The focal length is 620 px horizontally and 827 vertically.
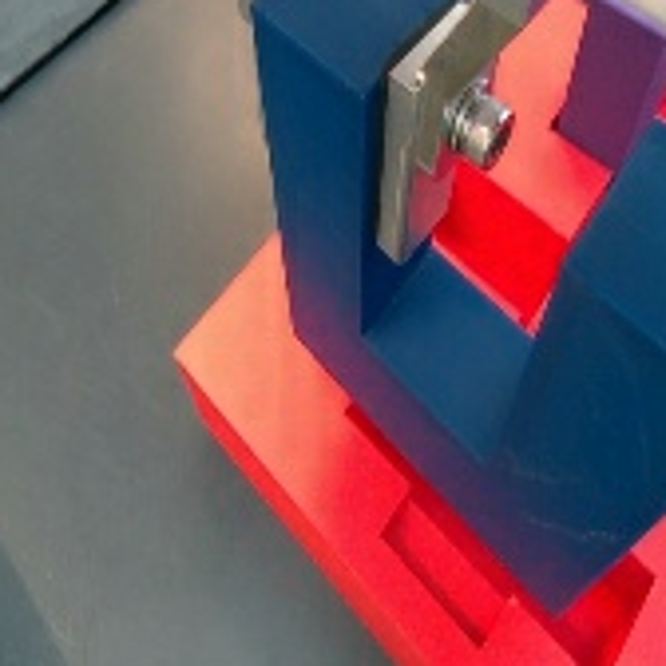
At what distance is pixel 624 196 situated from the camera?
0.332ft

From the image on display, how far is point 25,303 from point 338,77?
26.0 centimetres

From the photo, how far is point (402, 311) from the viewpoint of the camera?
173 mm

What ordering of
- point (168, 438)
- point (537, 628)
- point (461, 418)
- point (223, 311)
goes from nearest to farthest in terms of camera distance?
1. point (461, 418)
2. point (537, 628)
3. point (223, 311)
4. point (168, 438)

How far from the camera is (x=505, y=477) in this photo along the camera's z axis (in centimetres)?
15.1

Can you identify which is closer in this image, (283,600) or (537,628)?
(537,628)

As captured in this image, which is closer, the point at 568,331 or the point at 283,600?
the point at 568,331

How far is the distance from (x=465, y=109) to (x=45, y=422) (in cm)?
25.0

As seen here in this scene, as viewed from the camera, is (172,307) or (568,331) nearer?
(568,331)

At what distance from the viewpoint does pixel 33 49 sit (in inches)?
14.84

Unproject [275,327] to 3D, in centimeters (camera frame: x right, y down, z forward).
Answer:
(-2.2, -0.2, 24.2)

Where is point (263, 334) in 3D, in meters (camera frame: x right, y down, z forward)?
(-0.027, 0.000, 0.241)

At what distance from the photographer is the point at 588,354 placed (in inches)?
4.11

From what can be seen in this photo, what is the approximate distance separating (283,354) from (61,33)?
10.28 inches

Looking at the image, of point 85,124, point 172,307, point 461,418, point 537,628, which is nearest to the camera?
point 461,418

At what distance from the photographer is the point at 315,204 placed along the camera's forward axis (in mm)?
145

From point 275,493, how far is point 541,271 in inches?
5.31

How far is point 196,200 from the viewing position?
336mm

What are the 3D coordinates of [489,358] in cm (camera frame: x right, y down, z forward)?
(4.2, 0.5, 16.6)

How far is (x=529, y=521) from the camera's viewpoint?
0.508ft

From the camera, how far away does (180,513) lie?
0.893ft

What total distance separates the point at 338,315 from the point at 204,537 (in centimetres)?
13.3
